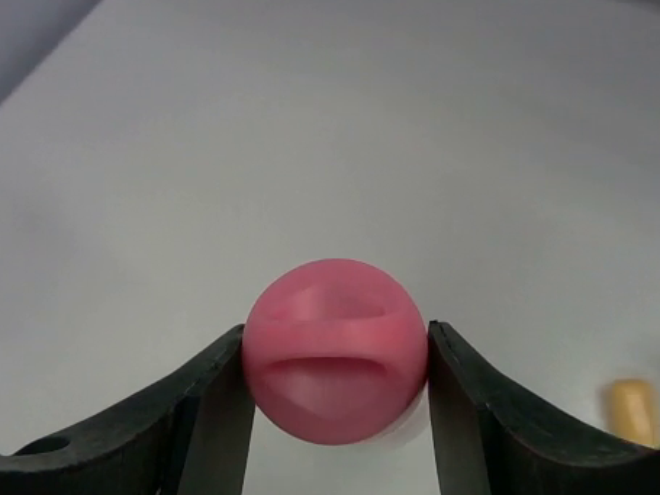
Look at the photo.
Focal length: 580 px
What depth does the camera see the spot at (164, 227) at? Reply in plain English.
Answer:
Estimated at 46.4 centimeters.
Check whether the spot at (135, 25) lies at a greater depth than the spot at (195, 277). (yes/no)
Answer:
Yes
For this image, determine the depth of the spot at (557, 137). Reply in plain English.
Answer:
I'd estimate 40.4 centimeters.
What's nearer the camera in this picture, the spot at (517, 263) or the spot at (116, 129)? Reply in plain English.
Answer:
The spot at (517, 263), it seems.
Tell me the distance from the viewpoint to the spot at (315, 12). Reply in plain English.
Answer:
Around 52.6 centimeters.
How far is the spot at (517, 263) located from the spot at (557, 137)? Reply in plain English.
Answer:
~10.3 centimeters
